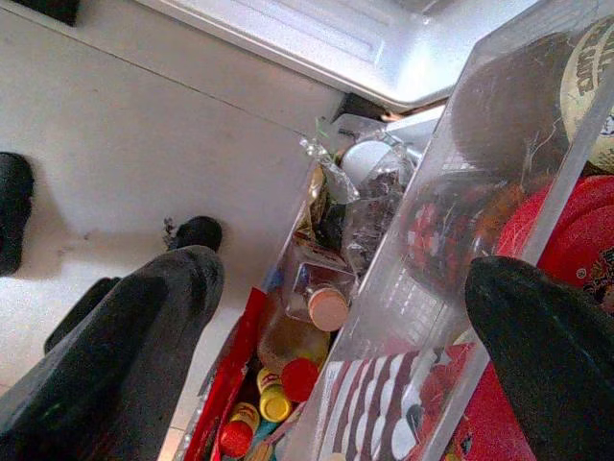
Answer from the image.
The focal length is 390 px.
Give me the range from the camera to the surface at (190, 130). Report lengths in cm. 63.1 cm, roughly.
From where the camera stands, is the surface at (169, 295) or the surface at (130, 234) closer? The surface at (169, 295) is in front.
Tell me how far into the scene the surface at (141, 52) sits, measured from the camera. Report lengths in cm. The camera is 59.6 cm from the surface at (141, 52).
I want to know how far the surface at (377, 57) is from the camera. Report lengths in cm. That's 55.6 cm.
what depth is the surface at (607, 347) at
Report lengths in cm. Around 6.4 cm.
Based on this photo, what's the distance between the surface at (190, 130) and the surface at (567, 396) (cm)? Estimated: 63.8 cm.
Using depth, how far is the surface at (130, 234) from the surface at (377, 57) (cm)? ~47.9 cm
